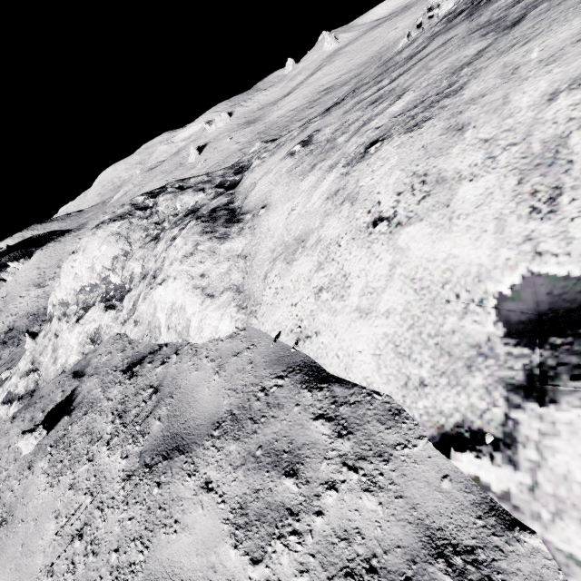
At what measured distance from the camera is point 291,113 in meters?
46.5

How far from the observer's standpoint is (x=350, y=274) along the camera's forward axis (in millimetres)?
2639

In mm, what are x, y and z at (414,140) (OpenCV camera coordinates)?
(1209, -1466, 2834)

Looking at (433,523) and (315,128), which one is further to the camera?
(315,128)

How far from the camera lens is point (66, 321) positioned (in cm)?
748

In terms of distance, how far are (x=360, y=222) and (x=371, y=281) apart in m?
0.68

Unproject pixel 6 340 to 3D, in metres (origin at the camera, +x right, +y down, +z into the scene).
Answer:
(-39.58, 7.03, 40.53)

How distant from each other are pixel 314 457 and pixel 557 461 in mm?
1316

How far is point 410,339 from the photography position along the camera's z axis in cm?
204

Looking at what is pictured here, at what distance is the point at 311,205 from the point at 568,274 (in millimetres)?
2650

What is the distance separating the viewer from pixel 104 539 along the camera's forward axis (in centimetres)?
256

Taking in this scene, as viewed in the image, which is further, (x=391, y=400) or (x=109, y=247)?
(x=109, y=247)

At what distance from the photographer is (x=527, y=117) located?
2096 mm

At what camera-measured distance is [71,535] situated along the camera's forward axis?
2812 mm

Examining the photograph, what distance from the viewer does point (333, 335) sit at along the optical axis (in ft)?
8.30

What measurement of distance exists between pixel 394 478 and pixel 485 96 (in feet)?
10.0

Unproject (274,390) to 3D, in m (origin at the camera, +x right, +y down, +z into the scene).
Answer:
(-0.14, 0.90, 2.60)

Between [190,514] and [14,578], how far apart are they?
7.59 feet

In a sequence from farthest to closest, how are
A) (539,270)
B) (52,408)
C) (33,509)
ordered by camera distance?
1. (52,408)
2. (33,509)
3. (539,270)

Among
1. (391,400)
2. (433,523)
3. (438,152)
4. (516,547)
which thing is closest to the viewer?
(516,547)

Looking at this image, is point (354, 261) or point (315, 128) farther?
point (315, 128)

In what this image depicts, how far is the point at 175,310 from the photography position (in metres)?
4.45

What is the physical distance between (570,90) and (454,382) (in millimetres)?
2137
